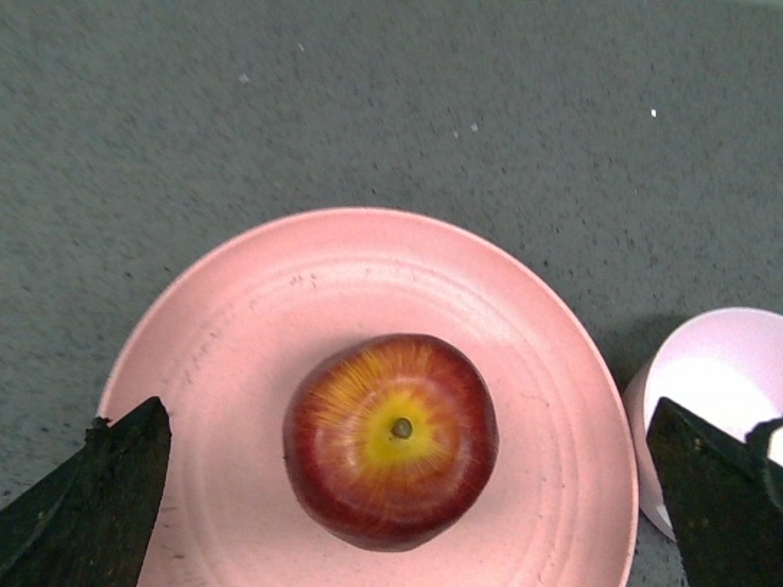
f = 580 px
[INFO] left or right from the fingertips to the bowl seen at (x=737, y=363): right
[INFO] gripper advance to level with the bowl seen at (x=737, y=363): 158 mm
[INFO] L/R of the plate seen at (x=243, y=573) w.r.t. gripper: left
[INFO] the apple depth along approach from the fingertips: 68 mm
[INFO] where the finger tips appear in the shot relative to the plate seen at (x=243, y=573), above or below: above
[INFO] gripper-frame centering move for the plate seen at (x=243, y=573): left by 54 mm, down by 142 mm
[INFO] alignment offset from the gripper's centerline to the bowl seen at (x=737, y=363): right by 185 mm, down by 99 mm
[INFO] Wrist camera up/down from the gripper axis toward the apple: down
